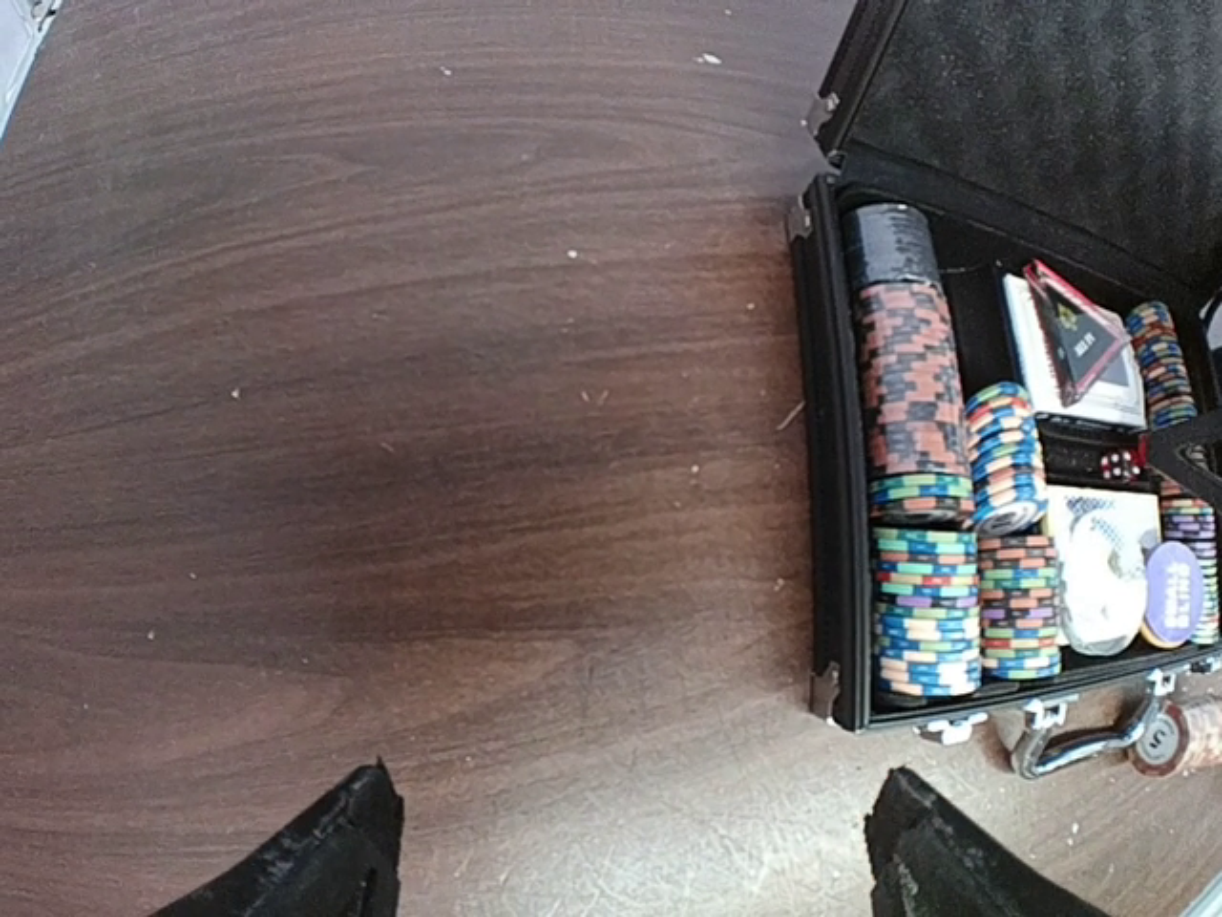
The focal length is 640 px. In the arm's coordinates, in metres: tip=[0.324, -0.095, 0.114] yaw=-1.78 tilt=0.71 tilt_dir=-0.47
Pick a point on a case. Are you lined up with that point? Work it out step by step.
Case: pixel (1051, 128)
Spot straight below the gripper: (561, 727)
Error right in the image ≈ 0.192 m
Error up in the image ≈ 0.229 m
Image right, in the arm's axes = (cos(yaw), sin(yaw)) = (cos(-1.78), sin(-1.78)) = (-0.208, -0.978)
Image up, in the arm's axes = (-sin(yaw), cos(yaw)) = (0.978, -0.208)
Move = error right · image right + error up · image up = 0.192 · (-0.208, -0.978) + 0.229 · (0.978, -0.208) = (0.184, -0.235) m
New position = tip + move = (0.324, -0.095) + (0.184, -0.235) = (0.508, -0.330) m
Distance to move = √(0.184² + (-0.235)²) = 0.298 m
Lined up (within 0.02 m)? 0.298 ≥ 0.02, so no
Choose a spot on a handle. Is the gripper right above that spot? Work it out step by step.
Handle: pixel (1037, 755)
Spot straight below the gripper: (561, 727)
Error right in the image ≈ 0.189 m
Error up in the image ≈ -0.028 m
Image right, in the arm's axes = (cos(yaw), sin(yaw)) = (cos(-1.78), sin(-1.78)) = (-0.208, -0.978)
Image up, in the arm's axes = (-sin(yaw), cos(yaw)) = (0.978, -0.208)
Move = error right · image right + error up · image up = 0.189 · (-0.208, -0.978) + (-0.028) · (0.978, -0.208) = (-0.067, -0.179) m
New position = tip + move = (0.324, -0.095) + (-0.067, -0.179) = (0.257, -0.274) m
Distance to move = √((-0.067)² + (-0.179)²) = 0.191 m
Lined up (within 0.02 m)? 0.191 ≥ 0.02, so no
